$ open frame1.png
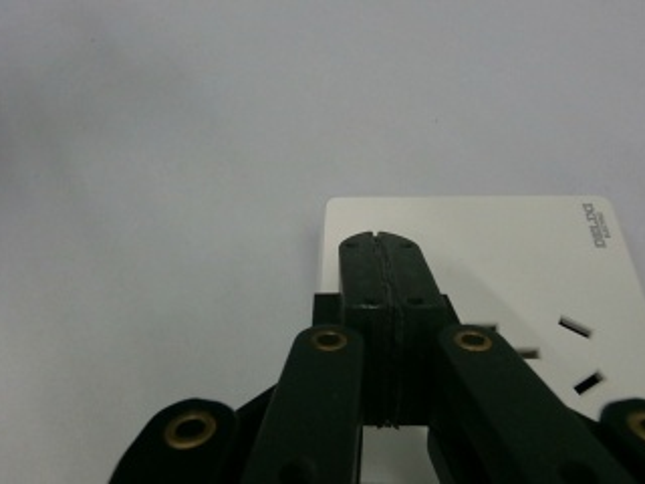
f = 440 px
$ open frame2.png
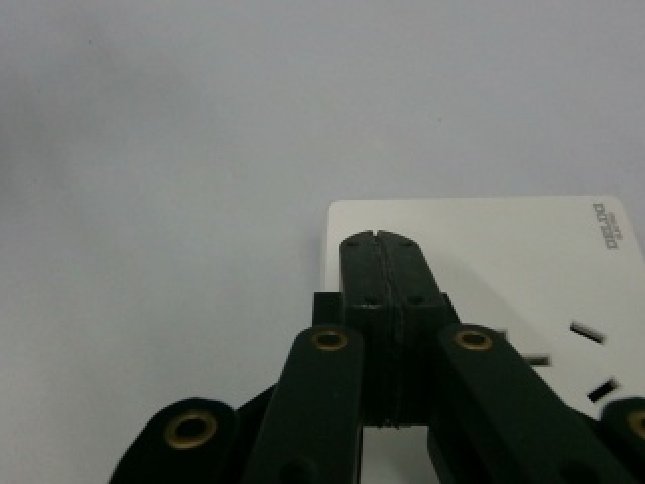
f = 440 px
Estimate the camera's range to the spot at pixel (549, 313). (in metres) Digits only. 0.106
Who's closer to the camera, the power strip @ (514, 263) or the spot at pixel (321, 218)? power strip @ (514, 263)
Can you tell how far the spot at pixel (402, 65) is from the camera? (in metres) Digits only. 0.195
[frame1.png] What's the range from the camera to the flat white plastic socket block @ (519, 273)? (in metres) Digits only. 0.116
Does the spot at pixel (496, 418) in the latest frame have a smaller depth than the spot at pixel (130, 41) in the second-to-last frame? yes
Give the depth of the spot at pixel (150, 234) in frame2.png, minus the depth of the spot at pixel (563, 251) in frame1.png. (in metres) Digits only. 0.044
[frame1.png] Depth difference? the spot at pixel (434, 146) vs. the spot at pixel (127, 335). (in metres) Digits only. 0.029
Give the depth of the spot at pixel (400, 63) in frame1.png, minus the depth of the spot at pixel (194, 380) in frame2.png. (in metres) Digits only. 0.068
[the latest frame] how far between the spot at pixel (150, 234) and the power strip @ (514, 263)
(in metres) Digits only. 0.123
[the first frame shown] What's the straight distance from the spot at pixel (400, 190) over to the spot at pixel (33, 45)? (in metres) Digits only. 0.211
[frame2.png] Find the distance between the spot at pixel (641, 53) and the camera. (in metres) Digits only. 0.184
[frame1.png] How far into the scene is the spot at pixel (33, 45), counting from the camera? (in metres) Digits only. 0.233
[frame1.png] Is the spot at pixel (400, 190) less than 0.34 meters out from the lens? yes
